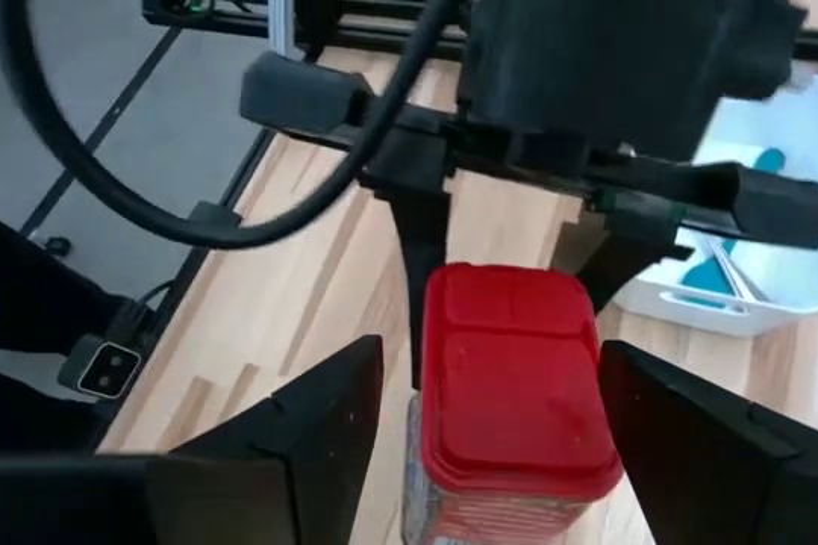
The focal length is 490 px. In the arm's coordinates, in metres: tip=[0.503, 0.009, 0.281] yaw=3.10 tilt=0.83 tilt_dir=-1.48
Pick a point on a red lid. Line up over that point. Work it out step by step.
Red lid: at (515, 423)
Spot straight below the gripper: (499, 374)
Gap right in the image ≈ 0.004 m
Gap up in the image ≈ -0.013 m
Image right, in the arm's axes = (cos(yaw), sin(yaw)) = (cos(3.10), sin(3.10)) = (-0.999, 0.042)
Image up, in the arm's axes = (-sin(yaw), cos(yaw)) = (-0.042, -0.999)
Move = gap right * image right + gap up * image up = 0.004 * (-0.999, 0.042) + (-0.013) * (-0.042, -0.999) = (-0.003, 0.013) m
Target = tip + move = (0.503, 0.009) + (-0.003, 0.013) = (0.500, 0.022) m
Distance to move = sqrt((-0.003)^2 + 0.013^2) = 0.013 m
Lined up to begin with (within 0.02 m)? 0.013 < 0.02, so yes
